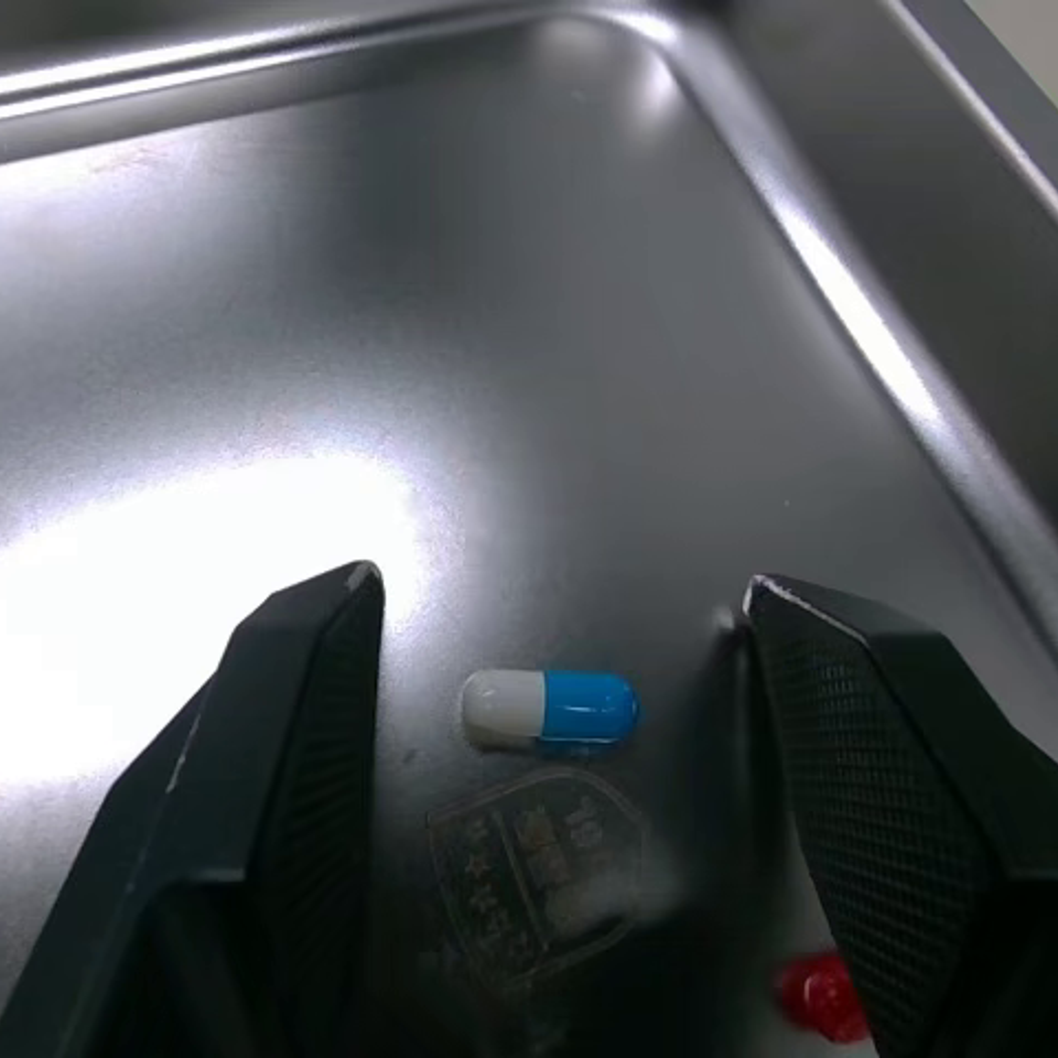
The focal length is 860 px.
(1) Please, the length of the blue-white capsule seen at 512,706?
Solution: 2.0 cm.
